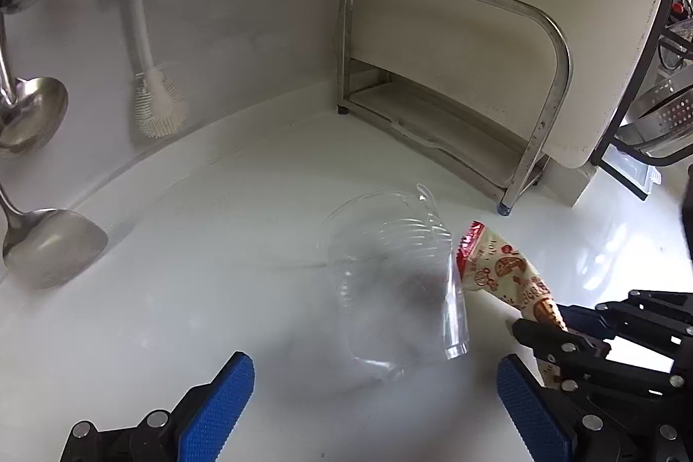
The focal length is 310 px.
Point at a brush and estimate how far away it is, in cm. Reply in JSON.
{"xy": [149, 58], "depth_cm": 14.7}
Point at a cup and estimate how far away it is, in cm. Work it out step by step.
Pixel: (396, 285)
Endpoints: (373, 193), (415, 364)
Size in the image = sqrt((415 - 373)^2 + (364 - 193)^2) = 176 px
True size: about 10.1 cm
Distance from the camera = focal length * true size / size in the image = 310 * 10.1 / 176 = 17.8 cm
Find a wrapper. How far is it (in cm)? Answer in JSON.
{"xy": [502, 270], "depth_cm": 16.8}
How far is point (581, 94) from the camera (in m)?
0.144
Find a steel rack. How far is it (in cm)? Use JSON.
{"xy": [450, 137], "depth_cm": 26.5}
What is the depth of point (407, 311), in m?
0.178
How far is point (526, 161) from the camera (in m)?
0.200
